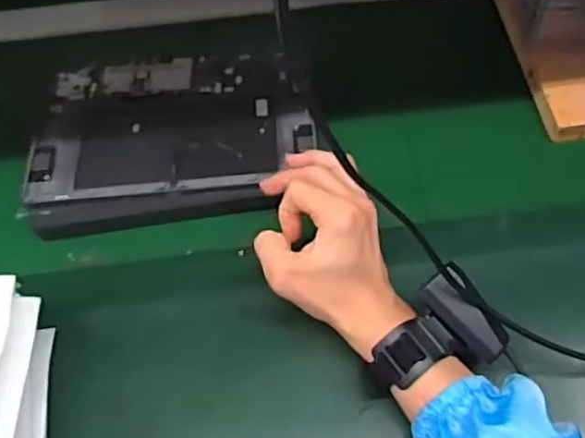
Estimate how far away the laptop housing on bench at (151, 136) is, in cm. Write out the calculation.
Edge pixels: (25, 171), (314, 128)
True size ≈ 26.8 cm
Size in pixels = √((314 − 25)² + (171 − 128)²) = 292 px
Focal length ≈ 650 px
Depth = focal length × true size / size in pixels = 650 × 26.8 / 292 = 59.7 cm
